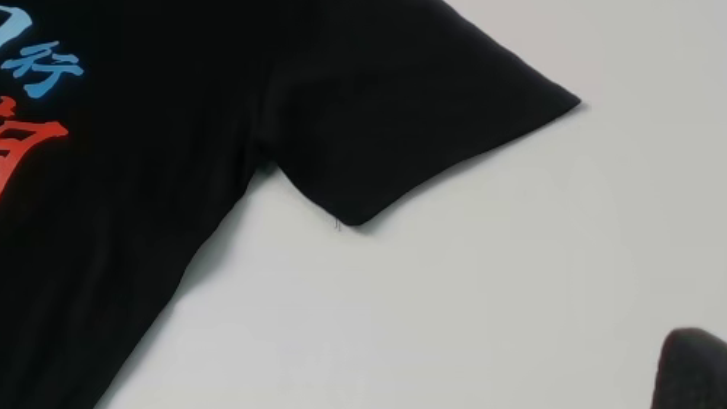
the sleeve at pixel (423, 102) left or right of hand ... Right.
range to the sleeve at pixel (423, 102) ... 48.9 cm.
